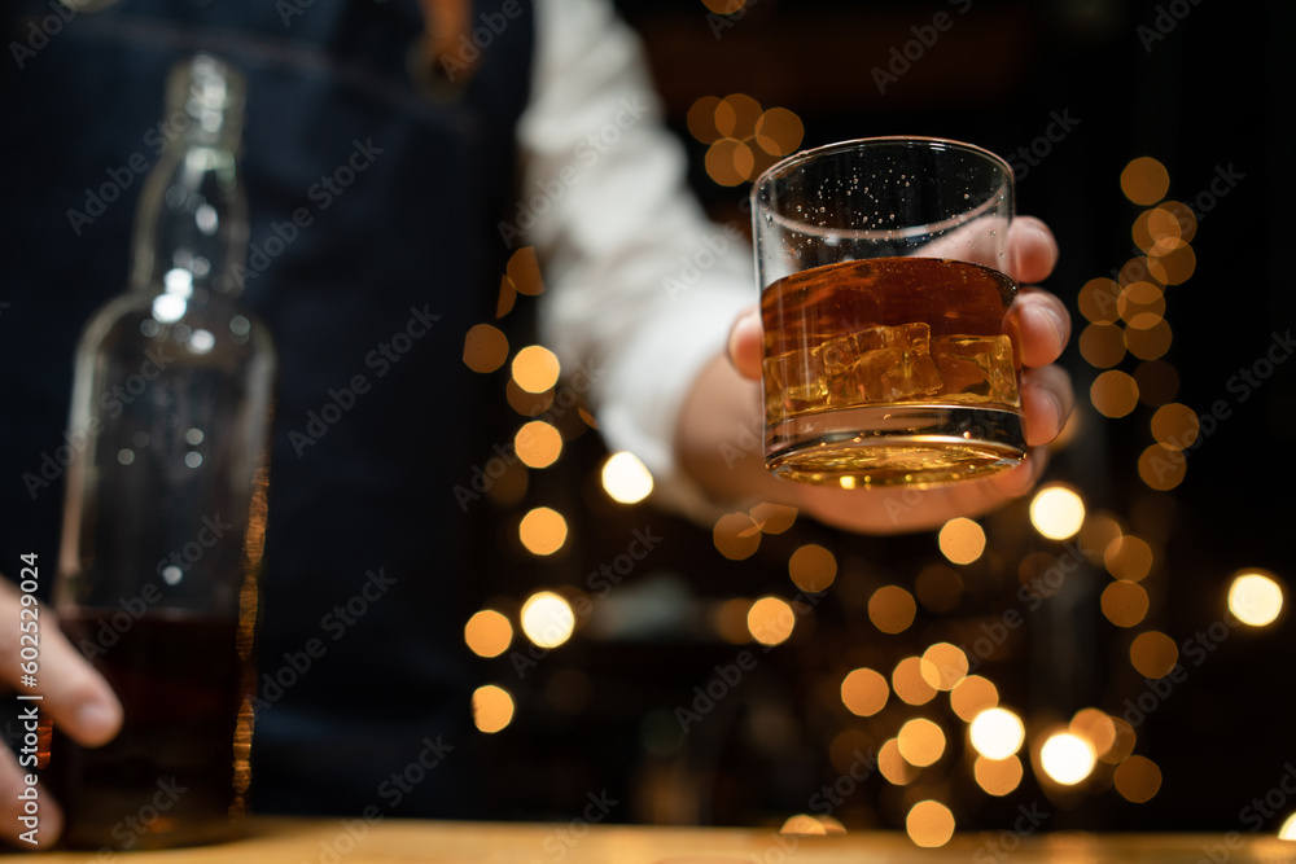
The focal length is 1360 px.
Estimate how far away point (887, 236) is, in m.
0.422
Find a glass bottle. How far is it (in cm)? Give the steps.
Pixel: (173, 503)
Edge pixels: (147, 846), (198, 56)
Span in the image = sqrt((198 - 147)^2 + (846 - 56)^2) = 792 px
Actual span: about 27.9 cm
Distance = focal length * actual span / span in the image = 1360 * 27.9 / 792 = 47.9 cm
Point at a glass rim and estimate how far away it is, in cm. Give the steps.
Pixel: (879, 143)
Edge pixels: (757, 176), (1001, 156)
Span in the image = sqrt((1001 - 757)^2 + (176 - 156)^2) = 245 px
Actual span: about 7.8 cm
Distance = focal length * actual span / span in the image = 1360 * 7.8 / 245 = 43.3 cm
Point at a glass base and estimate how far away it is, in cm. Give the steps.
Pixel: (894, 446)
Edge pixels: (765, 451), (1024, 441)
Span in the image = sqrt((1024 - 765)^2 + (451 - 441)^2) = 259 px
Actual span: about 8.1 cm
Distance = focal length * actual span / span in the image = 1360 * 8.1 / 259 = 42.5 cm
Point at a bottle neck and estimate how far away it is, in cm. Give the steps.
Pixel: (193, 200)
Edge pixels: (178, 319), (211, 68)
Span in the image = sqrt((211 - 178)^2 + (319 - 68)^2) = 253 px
Actual span: about 9.4 cm
Distance = focal length * actual span / span in the image = 1360 * 9.4 / 253 = 50.5 cm
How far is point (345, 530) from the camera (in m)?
0.729
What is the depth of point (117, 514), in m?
0.474
